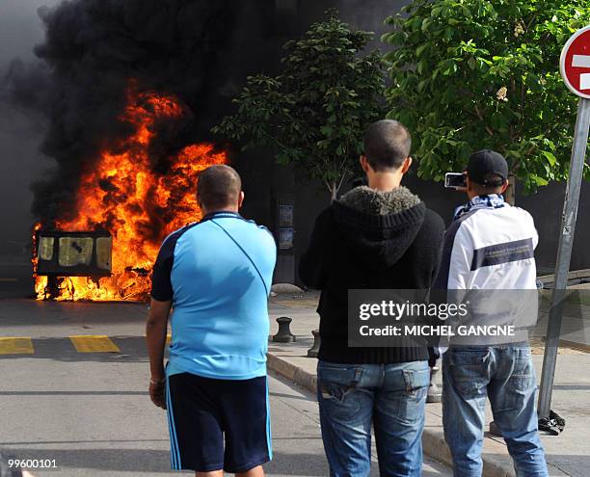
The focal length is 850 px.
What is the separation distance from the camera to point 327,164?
51.1 ft

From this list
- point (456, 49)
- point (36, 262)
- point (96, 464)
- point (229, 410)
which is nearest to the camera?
point (229, 410)

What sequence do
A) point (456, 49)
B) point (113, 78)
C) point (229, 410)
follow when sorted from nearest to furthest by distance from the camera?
point (229, 410) → point (456, 49) → point (113, 78)

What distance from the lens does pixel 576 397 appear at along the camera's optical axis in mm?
7555

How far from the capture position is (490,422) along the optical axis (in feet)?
20.6

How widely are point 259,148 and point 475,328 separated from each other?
19392 millimetres

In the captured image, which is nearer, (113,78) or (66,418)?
(66,418)

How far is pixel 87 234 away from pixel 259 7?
8089mm

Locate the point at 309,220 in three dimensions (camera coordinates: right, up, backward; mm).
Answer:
(407, 499, -23156)

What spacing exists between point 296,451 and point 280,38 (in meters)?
17.9

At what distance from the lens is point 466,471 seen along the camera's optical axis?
4.00 m

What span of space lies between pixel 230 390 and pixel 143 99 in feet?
73.2

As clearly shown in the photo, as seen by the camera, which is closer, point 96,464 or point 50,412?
point 96,464

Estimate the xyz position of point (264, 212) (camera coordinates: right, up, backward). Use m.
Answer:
(-0.84, 0.72, -23.58)

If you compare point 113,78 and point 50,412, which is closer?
point 50,412

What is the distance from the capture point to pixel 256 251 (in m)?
3.61

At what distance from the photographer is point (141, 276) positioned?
73.2 feet

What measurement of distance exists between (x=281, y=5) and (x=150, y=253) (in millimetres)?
7734

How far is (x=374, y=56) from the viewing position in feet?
52.1

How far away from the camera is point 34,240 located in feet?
73.5

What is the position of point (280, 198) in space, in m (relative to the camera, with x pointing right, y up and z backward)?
(-0.40, 1.05, -22.52)

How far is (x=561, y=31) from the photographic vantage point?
8.99m

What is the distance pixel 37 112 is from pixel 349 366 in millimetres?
31642
